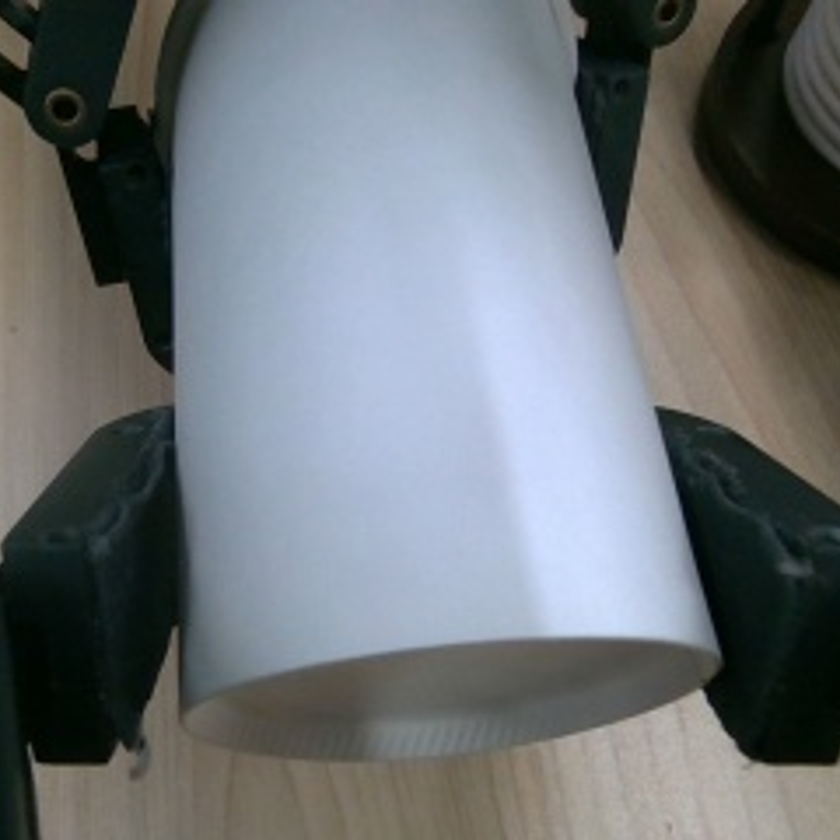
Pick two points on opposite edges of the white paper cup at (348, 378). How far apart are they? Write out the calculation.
True size ≈ 4.8 cm
Endpoints: (176, 382), (638, 372)
Size in the image = √((638 − 176)² + (382 − 372)²) = 462 px
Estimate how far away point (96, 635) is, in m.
0.07
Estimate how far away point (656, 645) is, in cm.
6.7
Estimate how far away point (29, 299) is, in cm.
20.0
